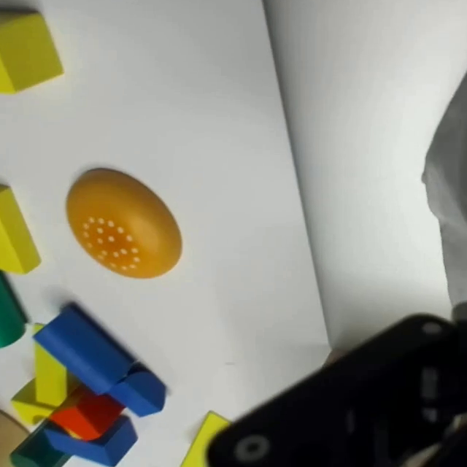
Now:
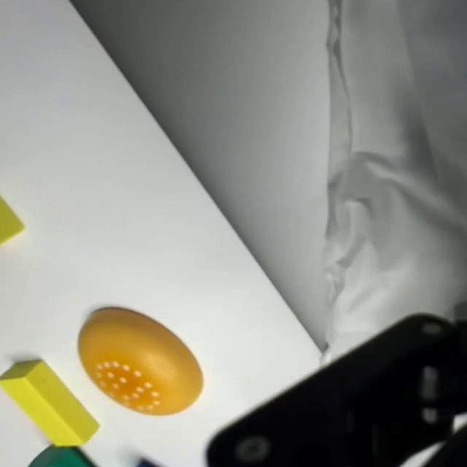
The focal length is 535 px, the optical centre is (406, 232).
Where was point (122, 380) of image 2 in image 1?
[110, 238]
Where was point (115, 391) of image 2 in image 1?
[96, 244]
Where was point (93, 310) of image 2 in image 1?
[96, 168]
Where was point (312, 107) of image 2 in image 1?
[402, 105]
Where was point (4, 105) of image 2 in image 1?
out of view
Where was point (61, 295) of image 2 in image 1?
[68, 142]
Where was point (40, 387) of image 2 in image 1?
[1, 212]
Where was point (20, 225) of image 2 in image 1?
[60, 70]
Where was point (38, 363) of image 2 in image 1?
[4, 188]
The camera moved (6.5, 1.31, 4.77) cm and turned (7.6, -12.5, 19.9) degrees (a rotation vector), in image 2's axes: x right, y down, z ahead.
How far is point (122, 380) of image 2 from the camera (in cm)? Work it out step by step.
Same point in image 1: (110, 238)
Lens distortion: small
Without the rotation = (110, 238) rotated by (-7.6, 12.5, -19.9) degrees = (271, 380)
Parallax in x = 271 - 122 = 149 px
Pixels from centre = 271 - 406 = -135 px
Depth = (focal length * move right - pixels from centre * move ahead) / parallax = (535 * 6.5 - (-135) * 4.77) / 149 = (3477.5 - (-643.95)) / 149 = 4121.45 / 149 = 27.7 cm
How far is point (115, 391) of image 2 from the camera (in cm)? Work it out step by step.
Same point in image 1: (96, 244)
Lens distortion: small
Without the rotation = (96, 244) rotated by (-7.6, 12.5, -19.9) degrees = (261, 389)
Parallax in x = 261 - 115 = 146 px
Pixels from centre = 261 - 406 = -145 px
Depth = (focal length * move right - pixels from centre * move ahead) / parallax = (535 * 6.5 - (-145) * 4.77) / 146 = (3477.5 - (-691.65)) / 146 = 4169.15 / 146 = 28.6 cm
